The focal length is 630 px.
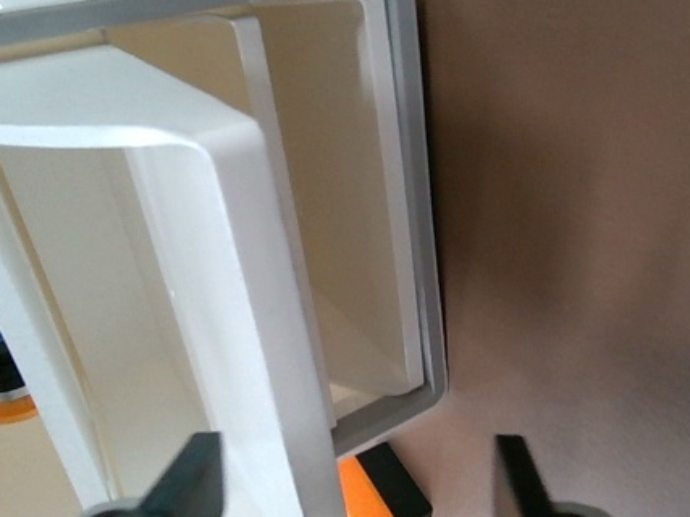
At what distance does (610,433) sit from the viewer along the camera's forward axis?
0.945 ft

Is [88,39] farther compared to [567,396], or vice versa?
[567,396]

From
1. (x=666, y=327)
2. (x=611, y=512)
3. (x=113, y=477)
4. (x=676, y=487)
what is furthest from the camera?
(x=113, y=477)

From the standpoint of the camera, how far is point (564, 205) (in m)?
0.270

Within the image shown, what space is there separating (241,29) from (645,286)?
20.6 cm

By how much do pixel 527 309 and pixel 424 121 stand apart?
116mm

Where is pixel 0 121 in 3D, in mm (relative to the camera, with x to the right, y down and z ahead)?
(-82, -33, 155)

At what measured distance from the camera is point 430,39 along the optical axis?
0.321 meters

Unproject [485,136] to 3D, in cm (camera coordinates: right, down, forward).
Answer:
(7.0, -6.1, 30.5)

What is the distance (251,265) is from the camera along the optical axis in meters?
0.134

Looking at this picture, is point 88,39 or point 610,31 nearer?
point 610,31

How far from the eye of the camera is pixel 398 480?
1.746ft

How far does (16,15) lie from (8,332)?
0.428 feet

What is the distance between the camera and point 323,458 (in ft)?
0.531

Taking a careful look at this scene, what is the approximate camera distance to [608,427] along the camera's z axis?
0.944 ft

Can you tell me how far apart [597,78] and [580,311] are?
4.18 inches

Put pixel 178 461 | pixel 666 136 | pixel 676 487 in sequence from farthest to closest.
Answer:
pixel 676 487, pixel 666 136, pixel 178 461

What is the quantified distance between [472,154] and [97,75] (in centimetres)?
18.7

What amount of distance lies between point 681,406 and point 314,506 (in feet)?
0.539

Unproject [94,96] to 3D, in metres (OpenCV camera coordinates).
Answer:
(-0.066, -0.043, 0.171)

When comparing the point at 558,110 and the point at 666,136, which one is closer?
the point at 666,136

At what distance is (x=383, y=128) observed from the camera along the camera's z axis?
1.129 ft

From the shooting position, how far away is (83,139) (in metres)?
0.143
